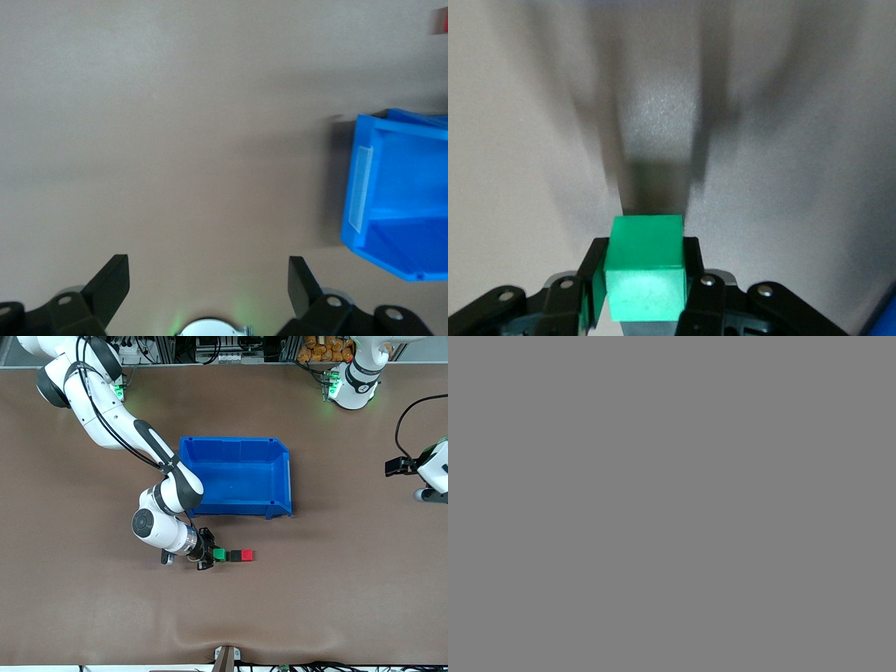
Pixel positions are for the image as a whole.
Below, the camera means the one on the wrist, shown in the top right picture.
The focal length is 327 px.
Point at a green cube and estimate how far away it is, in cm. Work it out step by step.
Position in the image: (646, 264)
Endpoints: (604, 270), (684, 268)
Size in pixels = √((684 − 604)² + (270 − 268)²) = 80 px
Physical size ≈ 3.3 cm
Depth = focal length × physical size / size in pixels = 327 × 3.3 / 80 = 13.5 cm
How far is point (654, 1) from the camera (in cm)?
12.4
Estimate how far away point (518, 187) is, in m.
0.18
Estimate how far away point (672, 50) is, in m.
0.13
